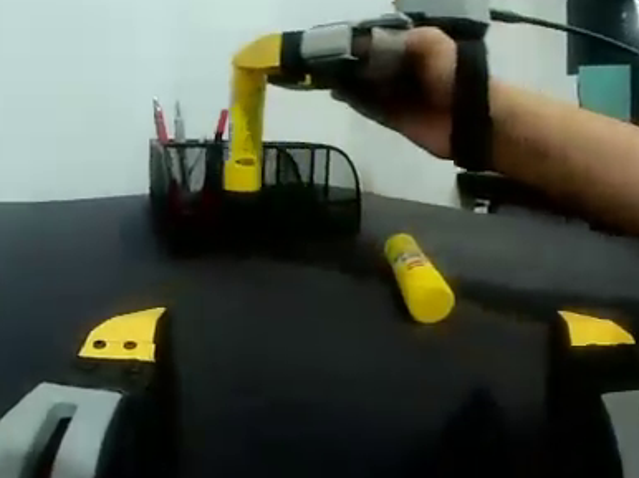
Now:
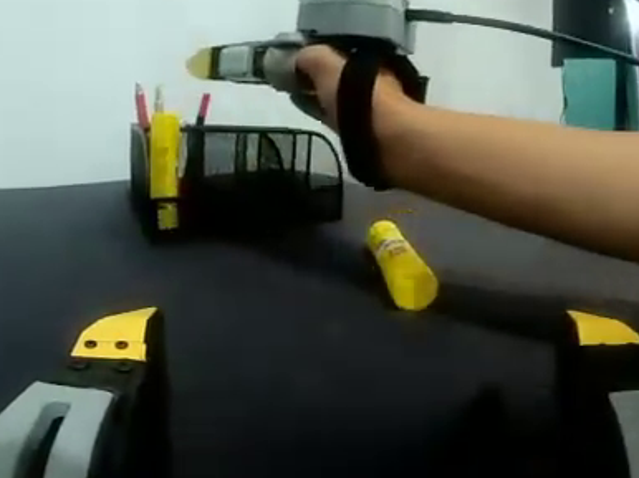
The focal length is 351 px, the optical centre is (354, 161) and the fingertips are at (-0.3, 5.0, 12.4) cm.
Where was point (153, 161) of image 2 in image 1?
[172, 175]
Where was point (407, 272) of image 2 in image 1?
[424, 285]
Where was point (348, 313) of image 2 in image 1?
[363, 323]
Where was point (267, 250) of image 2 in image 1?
[284, 263]
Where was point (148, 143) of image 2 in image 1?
[168, 157]
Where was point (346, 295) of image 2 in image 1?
[363, 306]
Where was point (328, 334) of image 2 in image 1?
[343, 344]
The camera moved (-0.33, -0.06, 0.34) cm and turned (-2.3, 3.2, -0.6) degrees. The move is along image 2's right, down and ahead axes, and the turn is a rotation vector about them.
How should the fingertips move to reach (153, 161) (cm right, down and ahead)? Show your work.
Match in image 1: (172, 175)
Lens distortion: too large to triangulate
Estimated depth: about 28.8 cm
Right of the camera: about -18.7 cm
Down from the camera: about 0.0 cm
From the fingertips = (right, down, depth) - fingertips = (-18.7, 0.0, 28.8) - (-0.3, 5.0, 12.4) = (-18.4, -5.0, 16.4) cm
If I closed now, would that point be between the fingertips? no
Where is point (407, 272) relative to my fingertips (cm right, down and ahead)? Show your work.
Match in image 1: (424, 285)
Lens distortion: small
Corrected for the turn = (424, 285) rotated by (2.3, -3.2, 0.6) degrees = (402, 269)
Disparity in x = 402 - 407 = -5 px, too small to triangulate
Estimated depth: about 20.6 cm
Right of the camera: about 3.3 cm
Down from the camera: about 6.8 cm
From the fingertips = (right, down, depth) - fingertips = (3.3, 6.8, 20.6) - (-0.3, 5.0, 12.4) = (3.6, 1.8, 8.2) cm
If I closed now, would that point be between the fingertips? no
